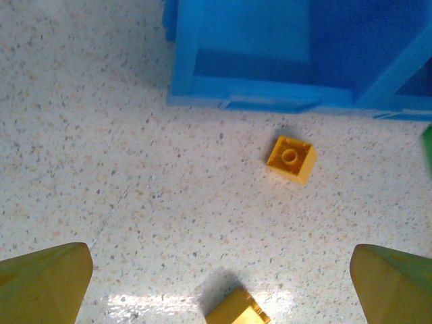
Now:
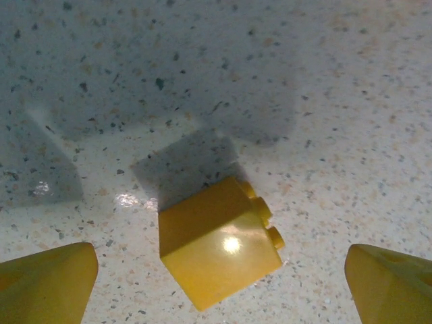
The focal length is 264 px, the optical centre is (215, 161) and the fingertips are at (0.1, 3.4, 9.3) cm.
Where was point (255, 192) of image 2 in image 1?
[250, 294]
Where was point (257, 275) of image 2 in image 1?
out of view
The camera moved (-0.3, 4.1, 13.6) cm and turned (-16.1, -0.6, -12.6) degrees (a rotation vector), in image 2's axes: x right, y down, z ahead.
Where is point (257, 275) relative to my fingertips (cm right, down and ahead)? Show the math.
In image 1: out of view, so can't triangulate
Depth by eye: about 10.3 cm
Right of the camera = (x - centre x) * depth / focal length = (257 - 215) * 10.3 / 264 = 1.6 cm
Down from the camera = (y - centre y) * depth / focal length = (275 - 161) * 10.3 / 264 = 4.4 cm
Offset = (right, down, depth) - fingertips = (1.6, 4.4, 10.3) - (0.1, 3.4, 9.3) = (1.5, 1.0, 1.0) cm
Between the fingers? maybe
